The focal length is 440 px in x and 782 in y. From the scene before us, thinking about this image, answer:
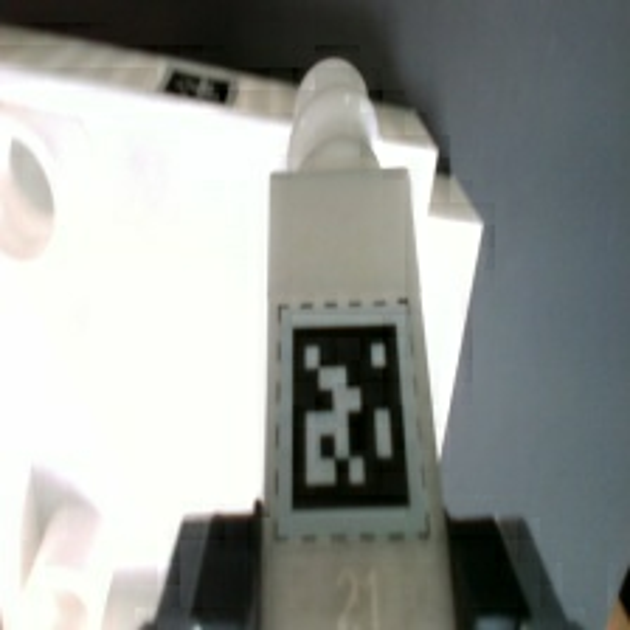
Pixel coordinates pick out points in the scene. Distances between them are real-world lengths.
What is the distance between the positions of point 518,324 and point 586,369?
0.042 metres

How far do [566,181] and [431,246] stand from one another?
0.076 meters

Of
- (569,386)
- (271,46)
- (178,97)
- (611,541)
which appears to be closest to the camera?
(178,97)

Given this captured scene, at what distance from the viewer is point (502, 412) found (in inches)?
8.84

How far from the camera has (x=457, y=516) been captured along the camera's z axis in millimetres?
241

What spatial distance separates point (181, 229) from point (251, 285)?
32mm

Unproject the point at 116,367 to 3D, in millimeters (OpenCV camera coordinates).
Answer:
(-89, 14, 196)

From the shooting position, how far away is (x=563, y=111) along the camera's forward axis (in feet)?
0.605

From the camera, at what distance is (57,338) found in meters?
0.188

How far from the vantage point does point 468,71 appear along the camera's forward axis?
6.94 inches

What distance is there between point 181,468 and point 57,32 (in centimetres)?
11.6

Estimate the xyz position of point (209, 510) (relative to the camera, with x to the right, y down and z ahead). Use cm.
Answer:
(-5.5, 5.7, 22.3)

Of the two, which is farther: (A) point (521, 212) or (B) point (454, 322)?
(A) point (521, 212)

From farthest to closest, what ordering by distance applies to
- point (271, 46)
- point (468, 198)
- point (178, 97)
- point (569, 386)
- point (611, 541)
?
point (611, 541) > point (569, 386) > point (468, 198) > point (271, 46) > point (178, 97)

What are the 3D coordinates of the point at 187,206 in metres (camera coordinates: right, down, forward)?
(-0.053, -0.023, 0.179)

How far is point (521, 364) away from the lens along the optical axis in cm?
21.7

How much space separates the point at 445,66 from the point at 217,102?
89 mm

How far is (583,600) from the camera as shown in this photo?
273 mm

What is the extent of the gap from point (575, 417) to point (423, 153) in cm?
13.9

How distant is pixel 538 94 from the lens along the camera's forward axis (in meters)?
0.182

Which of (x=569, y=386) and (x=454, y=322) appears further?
(x=569, y=386)

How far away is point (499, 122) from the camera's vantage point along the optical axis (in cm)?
18.3

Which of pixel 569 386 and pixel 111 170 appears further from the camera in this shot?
pixel 569 386
